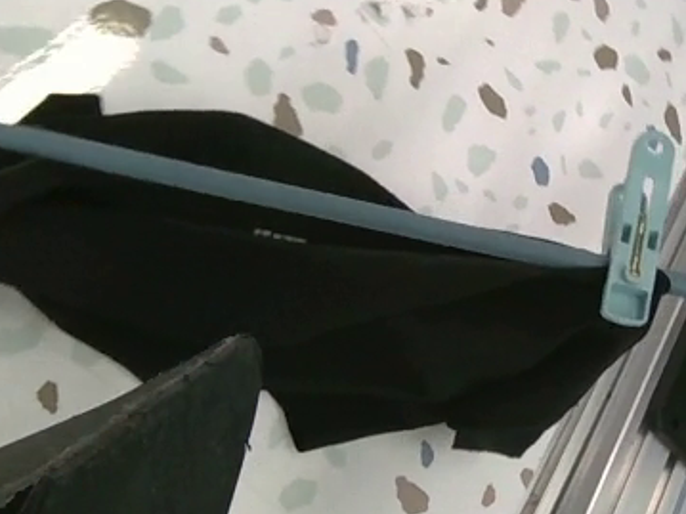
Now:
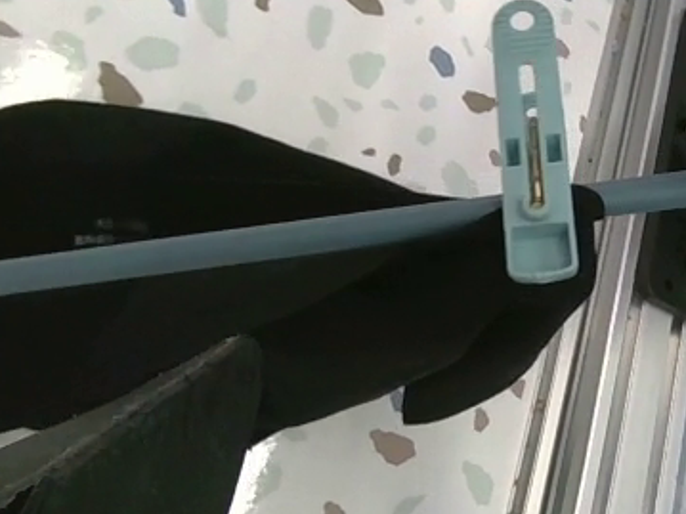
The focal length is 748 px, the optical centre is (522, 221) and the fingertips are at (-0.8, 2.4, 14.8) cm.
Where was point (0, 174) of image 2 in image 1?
[184, 163]
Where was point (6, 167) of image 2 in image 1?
[190, 158]
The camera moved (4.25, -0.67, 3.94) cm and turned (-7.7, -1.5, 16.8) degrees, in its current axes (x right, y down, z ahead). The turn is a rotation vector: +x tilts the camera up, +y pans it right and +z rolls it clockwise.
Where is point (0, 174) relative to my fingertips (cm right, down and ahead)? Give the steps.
In image 1: (184, 163)
Lens distortion: small
Without the rotation = (184, 163) rotated by (7.7, 1.5, -16.8) degrees = (187, 161)
Shift in x = 187 - 0 = 187 px
Pixels from centre = 187 - 522 = -335 px
Depth = (focal length * move right - pixels from centre * move ahead) / shift = (748 * 4.25 - (-335) * 3.94) / 187 = (3179 - (-1319.9)) / 187 = 4498.9 / 187 = 24.1 cm
Right of the camera ≈ -17.1 cm
Down from the camera ≈ -1.5 cm
Offset = (right, down, depth) - fingertips = (-17.1, -1.5, 24.1) - (-0.8, 2.4, 14.8) = (-16.3, -3.9, 9.3) cm
Would the fingertips close on that exact spot? no
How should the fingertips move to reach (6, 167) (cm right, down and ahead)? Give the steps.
In image 1: (190, 158)
Lens distortion: small
Without the rotation = (190, 158) rotated by (7.7, 1.5, -16.8) degrees = (191, 155)
Shift in x = 191 - 6 = 185 px
Pixels from centre = 191 - 522 = -331 px
Depth = (focal length * move right - pixels from centre * move ahead) / shift = (748 * 4.25 - (-331) * 3.94) / 185 = (3179 - (-1304.14)) / 185 = 4483.14 / 185 = 24.2 cm
Right of the camera ≈ -16.9 cm
Down from the camera ≈ -1.8 cm
Offset = (right, down, depth) - fingertips = (-16.9, -1.8, 24.2) - (-0.8, 2.4, 14.8) = (-16.1, -4.2, 9.4) cm
Would the fingertips close on that exact spot? no
